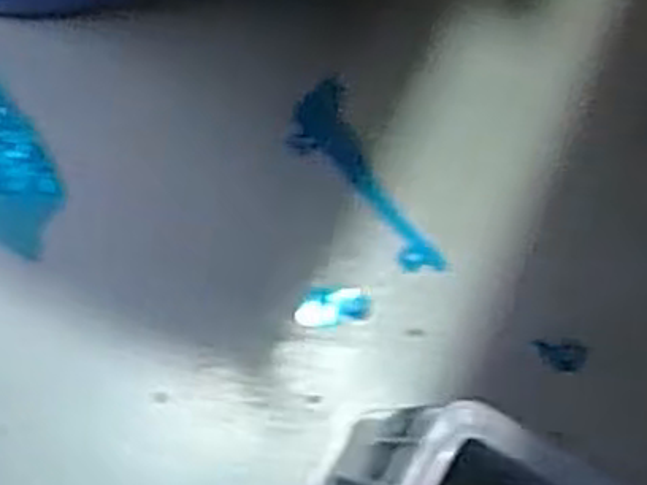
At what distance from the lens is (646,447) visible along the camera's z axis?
0.999 m

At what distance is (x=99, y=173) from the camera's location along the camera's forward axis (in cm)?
86.8

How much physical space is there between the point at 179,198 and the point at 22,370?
0.583 feet

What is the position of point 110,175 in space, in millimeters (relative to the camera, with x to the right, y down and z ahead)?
(-165, -52, 868)

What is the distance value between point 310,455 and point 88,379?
175 mm

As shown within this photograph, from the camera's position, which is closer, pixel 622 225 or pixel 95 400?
pixel 95 400

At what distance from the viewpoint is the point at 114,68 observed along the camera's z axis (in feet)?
2.871

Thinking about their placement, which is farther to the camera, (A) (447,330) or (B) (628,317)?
(B) (628,317)

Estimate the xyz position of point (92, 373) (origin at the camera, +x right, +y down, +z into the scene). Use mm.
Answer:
(-173, 98, 840)

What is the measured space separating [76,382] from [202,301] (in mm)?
113

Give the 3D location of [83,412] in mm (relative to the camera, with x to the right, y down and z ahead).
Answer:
(-180, 128, 837)

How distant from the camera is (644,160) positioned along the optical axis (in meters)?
1.014

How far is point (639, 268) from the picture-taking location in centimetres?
101.8

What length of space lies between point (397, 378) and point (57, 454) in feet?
0.856

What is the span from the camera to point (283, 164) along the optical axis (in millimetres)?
884

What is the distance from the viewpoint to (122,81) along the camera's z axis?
0.876 metres

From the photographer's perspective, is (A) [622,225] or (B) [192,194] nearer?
(B) [192,194]

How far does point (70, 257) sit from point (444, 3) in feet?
1.145

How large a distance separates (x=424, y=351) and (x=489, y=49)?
239 mm

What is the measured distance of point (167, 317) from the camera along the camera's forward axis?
33.62 inches

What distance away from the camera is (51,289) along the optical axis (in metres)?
0.845
